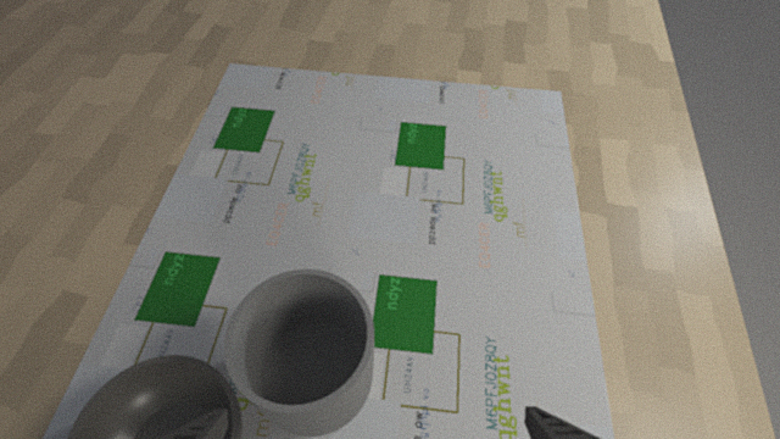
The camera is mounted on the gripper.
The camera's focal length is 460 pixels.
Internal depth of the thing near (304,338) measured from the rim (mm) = 69
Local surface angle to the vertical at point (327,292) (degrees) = 1
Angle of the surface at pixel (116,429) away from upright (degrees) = 44
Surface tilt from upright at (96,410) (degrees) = 7
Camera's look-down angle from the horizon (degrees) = 55
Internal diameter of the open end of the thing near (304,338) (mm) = 74
